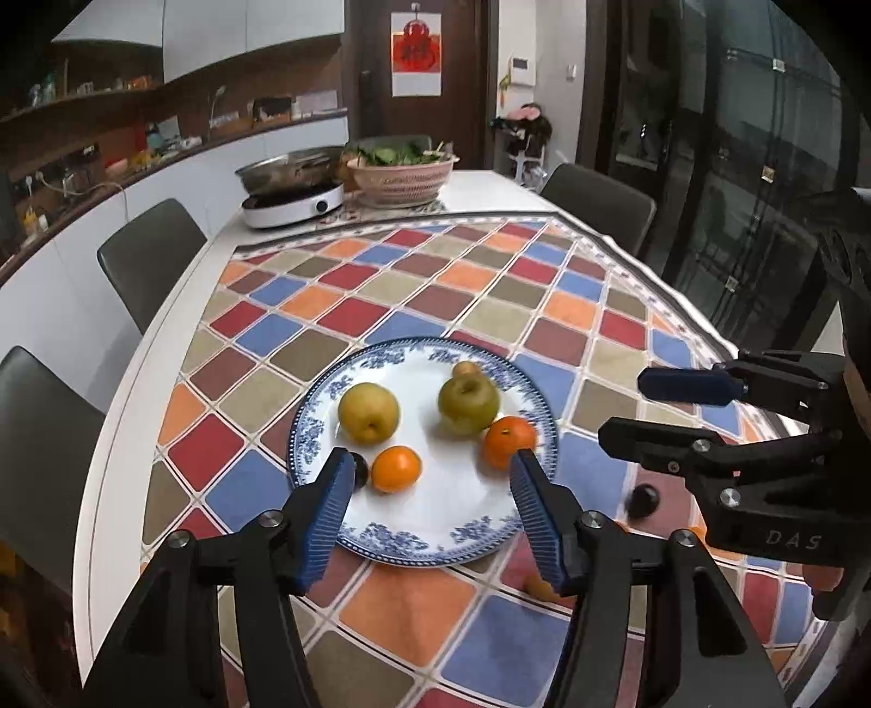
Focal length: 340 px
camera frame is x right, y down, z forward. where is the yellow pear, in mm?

(-46, 30, 239)

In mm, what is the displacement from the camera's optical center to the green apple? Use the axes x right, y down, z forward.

(26, 25, 243)

